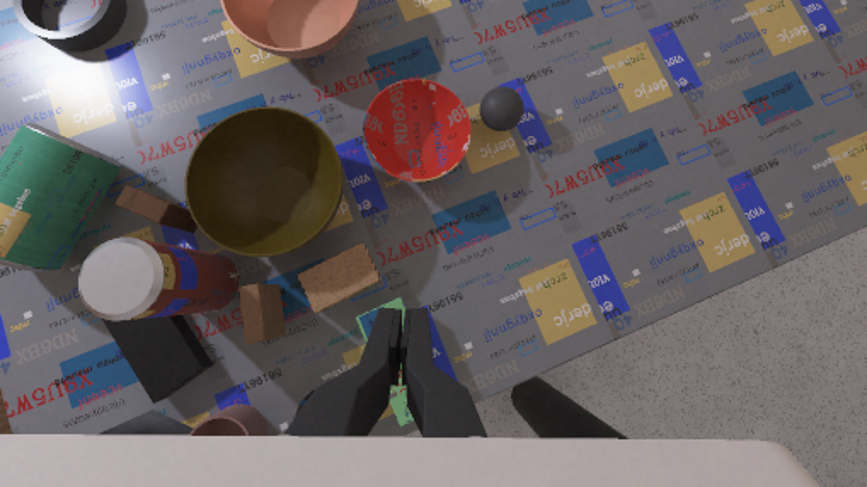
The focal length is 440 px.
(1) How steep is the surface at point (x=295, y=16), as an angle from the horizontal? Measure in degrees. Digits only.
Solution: 0
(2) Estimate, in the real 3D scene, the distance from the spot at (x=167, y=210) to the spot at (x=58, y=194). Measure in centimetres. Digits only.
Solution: 9
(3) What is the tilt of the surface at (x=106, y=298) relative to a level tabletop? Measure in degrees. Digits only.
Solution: 0
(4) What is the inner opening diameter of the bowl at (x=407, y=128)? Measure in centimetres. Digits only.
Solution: 10
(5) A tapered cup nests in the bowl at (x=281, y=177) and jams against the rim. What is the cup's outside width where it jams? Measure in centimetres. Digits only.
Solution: 13
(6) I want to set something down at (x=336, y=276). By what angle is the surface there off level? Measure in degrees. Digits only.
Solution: 0
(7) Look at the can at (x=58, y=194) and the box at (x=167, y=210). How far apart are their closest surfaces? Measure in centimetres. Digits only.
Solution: 4
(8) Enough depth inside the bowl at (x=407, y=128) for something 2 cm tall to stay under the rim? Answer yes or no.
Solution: yes
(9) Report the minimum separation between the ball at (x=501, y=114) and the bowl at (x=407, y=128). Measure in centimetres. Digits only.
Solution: 2
